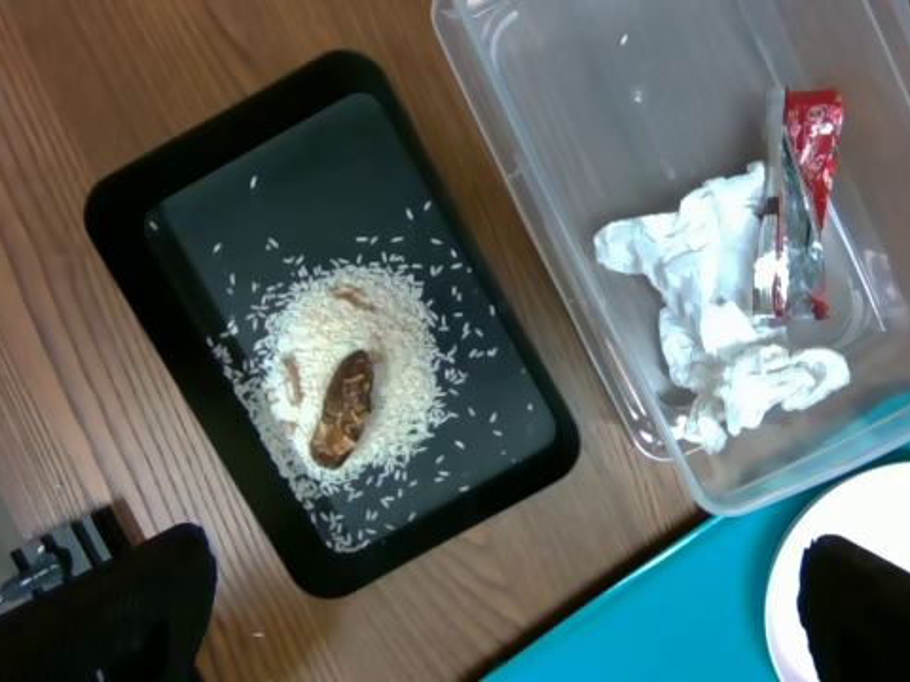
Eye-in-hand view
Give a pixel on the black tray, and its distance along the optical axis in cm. [131, 211], 35.9 centimetres
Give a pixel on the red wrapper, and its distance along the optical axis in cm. [810, 173], 33.5 centimetres
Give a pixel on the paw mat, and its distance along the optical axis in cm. I can't find the paw mat in this picture.
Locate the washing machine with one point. No washing machine in view, so I can't say.
